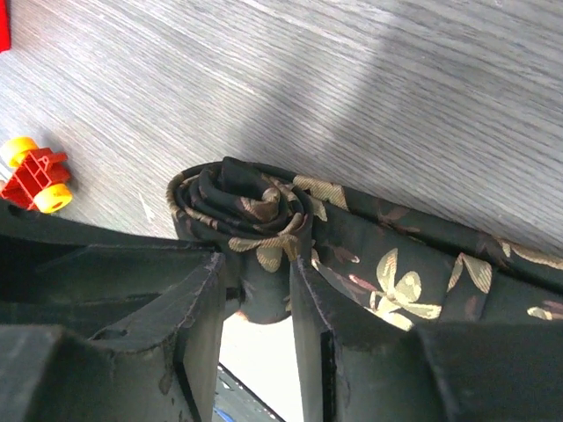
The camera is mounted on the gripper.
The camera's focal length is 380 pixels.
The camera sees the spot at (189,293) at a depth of 98 mm.
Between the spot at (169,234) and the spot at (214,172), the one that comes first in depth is the spot at (214,172).
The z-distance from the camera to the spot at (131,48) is 212 mm.
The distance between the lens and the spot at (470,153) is 138 mm.
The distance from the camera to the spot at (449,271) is 146 mm.
